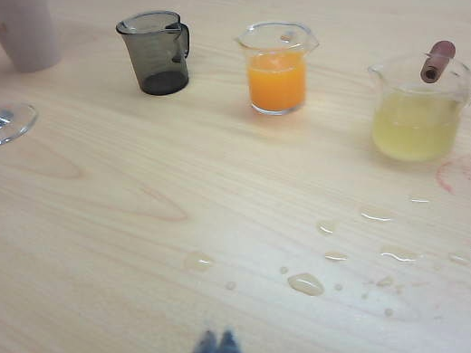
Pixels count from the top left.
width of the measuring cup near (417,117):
6.4cm
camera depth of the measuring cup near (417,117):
27.6cm
